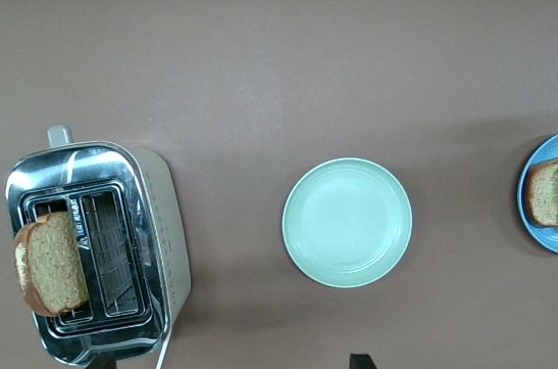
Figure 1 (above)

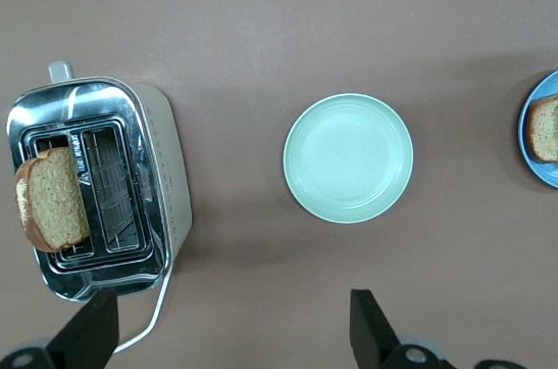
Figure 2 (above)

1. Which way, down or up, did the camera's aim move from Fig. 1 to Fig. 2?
down
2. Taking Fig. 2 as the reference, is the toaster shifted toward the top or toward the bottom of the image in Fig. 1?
toward the bottom
